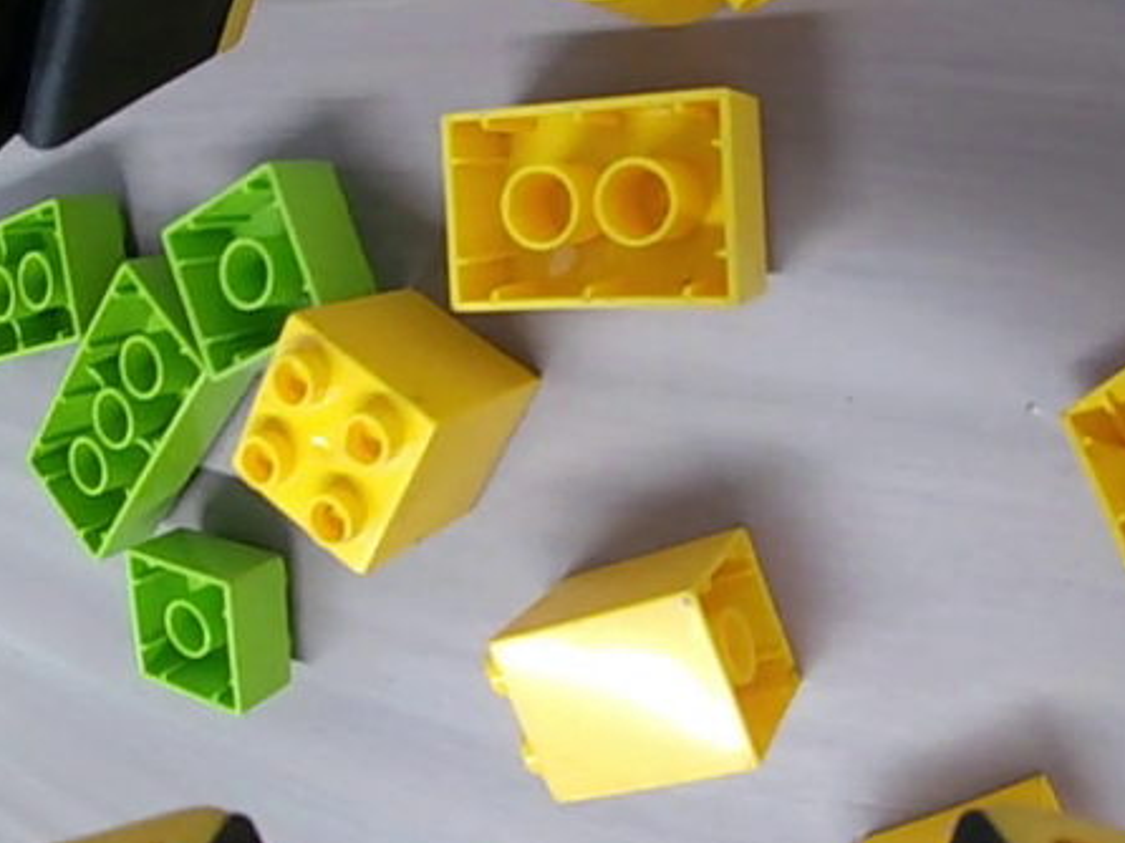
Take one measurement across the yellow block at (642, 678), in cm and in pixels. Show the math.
Real size ≈ 4.7 cm
Opposite edges: (518, 714), (785, 637)
Size in the image = √((785 − 518)² + (714 − 637)²) = 278 px
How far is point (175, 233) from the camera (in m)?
0.19
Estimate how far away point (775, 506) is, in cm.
18.1
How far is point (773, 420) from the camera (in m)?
0.18
